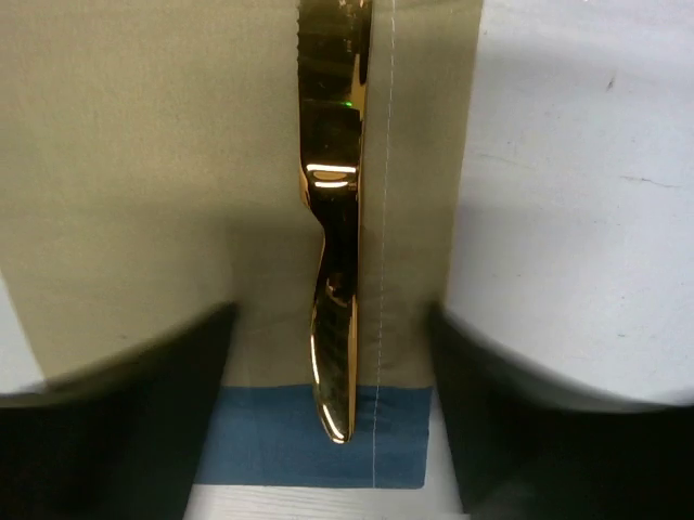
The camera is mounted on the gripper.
Prompt: Can you estimate how far the gold table knife at pixel [330, 218] is from the large white rectangular dinner table at pixel [576, 218]? (Unit: centimetres)
Response: 7.8 centimeters.

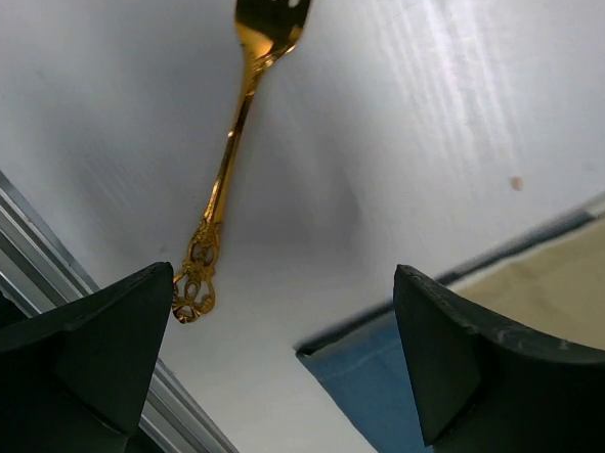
Prompt: Can you estimate how far the fork at pixel [230, 151] is from pixel [239, 360]? (Unit: centimetres)
Response: 12.4 centimeters.

